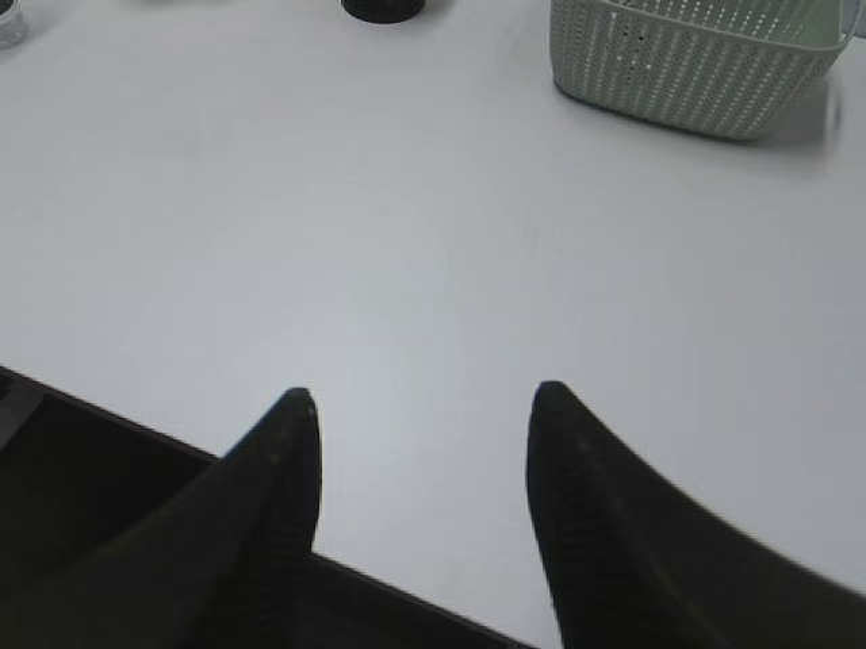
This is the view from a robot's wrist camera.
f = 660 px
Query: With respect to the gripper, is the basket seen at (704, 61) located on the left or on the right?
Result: right
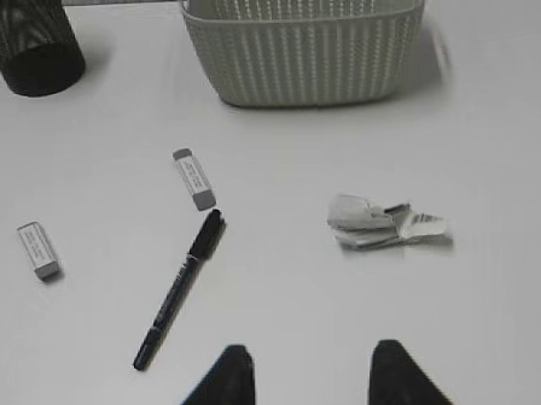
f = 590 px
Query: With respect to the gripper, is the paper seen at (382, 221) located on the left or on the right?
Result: right
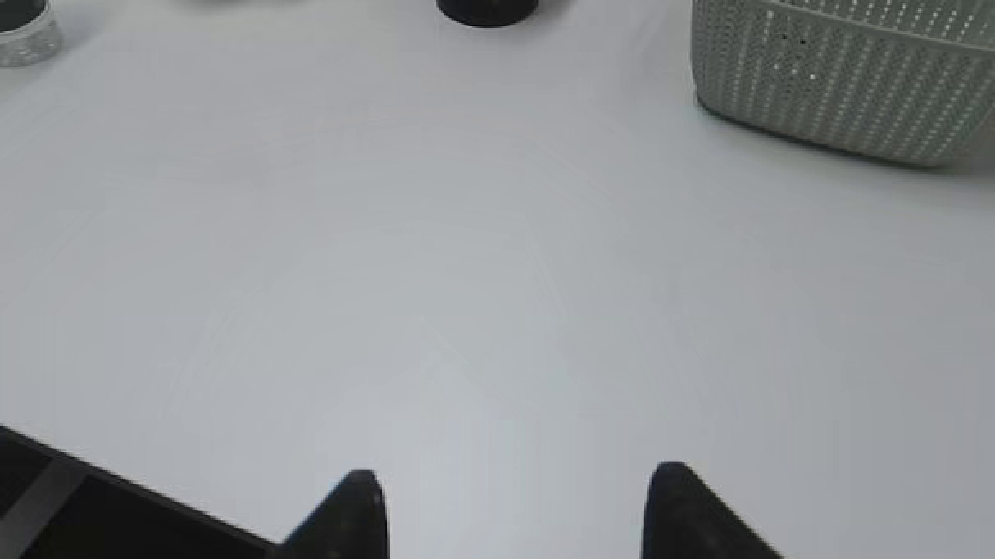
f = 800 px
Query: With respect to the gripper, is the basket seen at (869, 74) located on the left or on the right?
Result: right
